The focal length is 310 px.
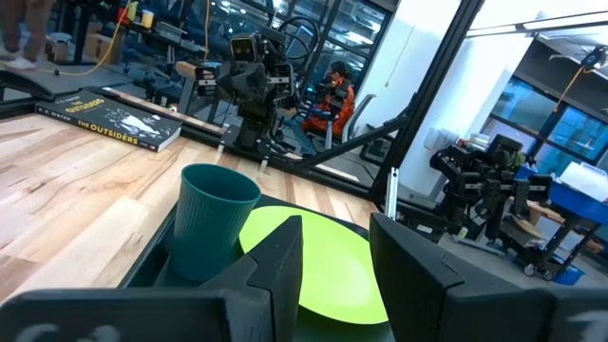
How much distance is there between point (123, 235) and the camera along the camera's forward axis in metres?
0.347

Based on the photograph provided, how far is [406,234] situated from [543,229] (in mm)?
4709

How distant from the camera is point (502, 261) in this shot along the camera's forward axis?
3.898m

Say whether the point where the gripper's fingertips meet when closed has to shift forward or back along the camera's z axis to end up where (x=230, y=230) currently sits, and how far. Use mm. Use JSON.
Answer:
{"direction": "forward", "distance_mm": 188}

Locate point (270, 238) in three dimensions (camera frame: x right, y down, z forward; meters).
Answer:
(-0.010, 0.018, 0.084)

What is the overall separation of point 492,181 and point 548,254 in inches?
148.59

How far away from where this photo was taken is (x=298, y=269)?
8.8 cm

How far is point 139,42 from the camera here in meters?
3.647

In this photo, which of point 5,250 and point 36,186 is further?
point 36,186

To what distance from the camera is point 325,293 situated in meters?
0.384

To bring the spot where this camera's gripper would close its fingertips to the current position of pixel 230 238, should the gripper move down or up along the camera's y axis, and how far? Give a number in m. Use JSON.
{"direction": "down", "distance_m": 0.045}

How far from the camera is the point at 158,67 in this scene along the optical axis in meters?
3.746

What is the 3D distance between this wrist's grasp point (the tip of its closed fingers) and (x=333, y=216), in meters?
0.539

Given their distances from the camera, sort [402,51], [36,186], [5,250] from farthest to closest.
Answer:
[402,51]
[36,186]
[5,250]

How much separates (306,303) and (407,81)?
4.869m

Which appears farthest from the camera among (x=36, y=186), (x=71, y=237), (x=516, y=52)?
(x=516, y=52)

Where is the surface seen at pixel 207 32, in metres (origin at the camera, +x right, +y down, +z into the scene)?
(-1.274, -1.815, 3.924)

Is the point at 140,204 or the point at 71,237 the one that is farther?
the point at 140,204

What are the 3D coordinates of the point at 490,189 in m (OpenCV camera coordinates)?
(0.468, 0.039, 0.779)

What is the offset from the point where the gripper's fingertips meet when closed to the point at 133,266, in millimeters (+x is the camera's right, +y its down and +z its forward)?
(-171, 66, 173)

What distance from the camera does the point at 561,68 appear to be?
4.276 m

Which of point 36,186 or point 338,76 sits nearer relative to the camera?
point 36,186

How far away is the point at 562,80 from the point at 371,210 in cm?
513.0

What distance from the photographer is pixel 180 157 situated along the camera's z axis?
60.7 centimetres

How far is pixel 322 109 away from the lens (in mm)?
3183

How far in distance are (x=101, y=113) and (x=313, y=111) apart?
8.822 ft

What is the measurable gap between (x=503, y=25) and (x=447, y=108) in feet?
3.984
